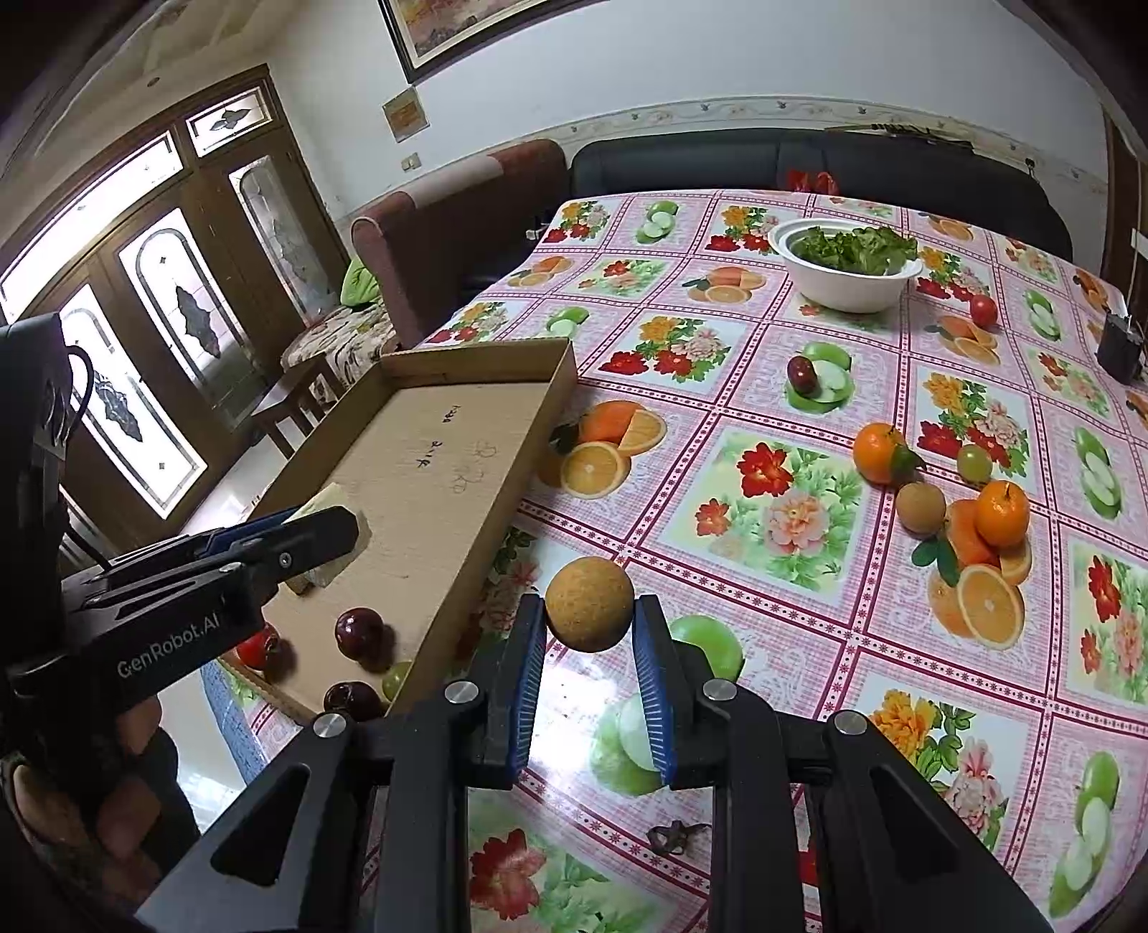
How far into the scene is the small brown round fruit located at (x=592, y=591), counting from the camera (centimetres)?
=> 11.2 centimetres
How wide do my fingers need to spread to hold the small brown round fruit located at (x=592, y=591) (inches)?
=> 0.9 inches
